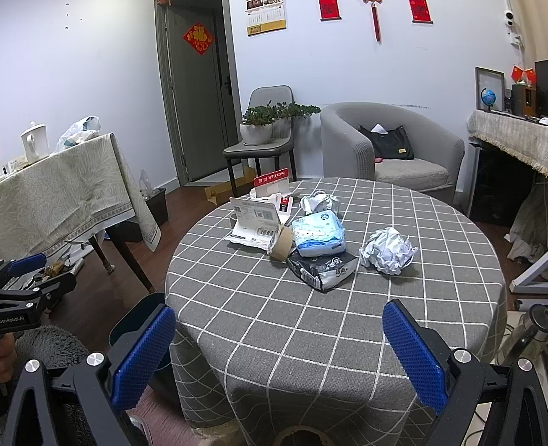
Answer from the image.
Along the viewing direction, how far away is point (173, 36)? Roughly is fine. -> about 7 ft
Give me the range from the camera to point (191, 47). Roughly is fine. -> about 7 ft
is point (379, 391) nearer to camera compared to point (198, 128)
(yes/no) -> yes
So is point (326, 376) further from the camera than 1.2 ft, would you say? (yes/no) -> no
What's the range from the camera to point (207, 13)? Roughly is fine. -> about 7 ft
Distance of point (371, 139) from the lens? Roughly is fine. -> about 5 ft
